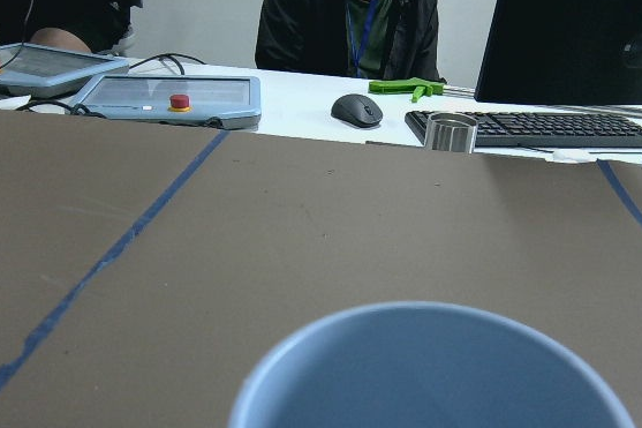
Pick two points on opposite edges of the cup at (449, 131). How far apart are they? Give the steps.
Physical size ≈ 5.5 cm
Opposite edges: (425, 129), (475, 134)
Apparent size = √((475 − 425)² + (134 − 129)²) = 50 px
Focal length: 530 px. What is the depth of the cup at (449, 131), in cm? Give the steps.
Distance = focal length × physical size ÷ apparent size = 530 × 5.5 ÷ 50 = 58.3 cm
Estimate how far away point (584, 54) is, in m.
0.613
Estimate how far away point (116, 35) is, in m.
1.491
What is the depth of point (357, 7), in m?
1.317
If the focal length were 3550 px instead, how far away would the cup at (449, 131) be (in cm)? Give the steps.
Distance = focal length × physical size ÷ apparent size = 3550 × 5.5 ÷ 50 = 390.5 cm
